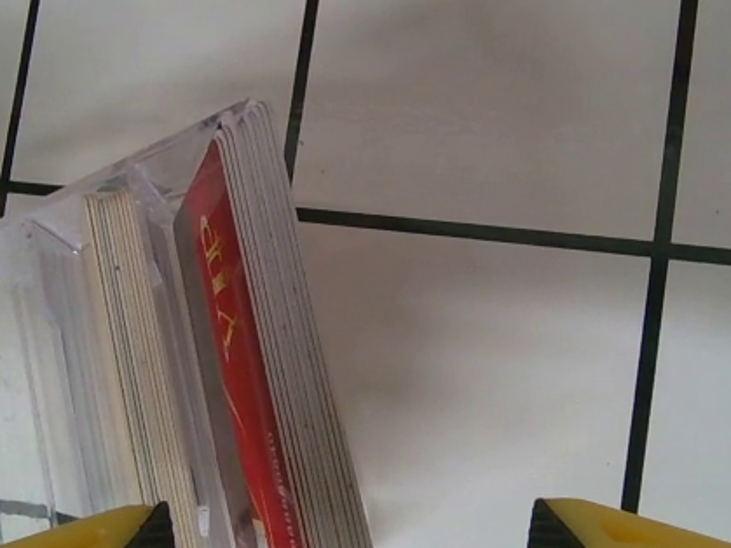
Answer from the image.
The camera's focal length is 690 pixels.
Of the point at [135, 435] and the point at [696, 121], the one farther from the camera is the point at [696, 121].
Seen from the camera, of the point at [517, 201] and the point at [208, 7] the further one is the point at [208, 7].
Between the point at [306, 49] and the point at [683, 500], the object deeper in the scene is the point at [306, 49].
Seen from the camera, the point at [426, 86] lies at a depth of 0.189 m.
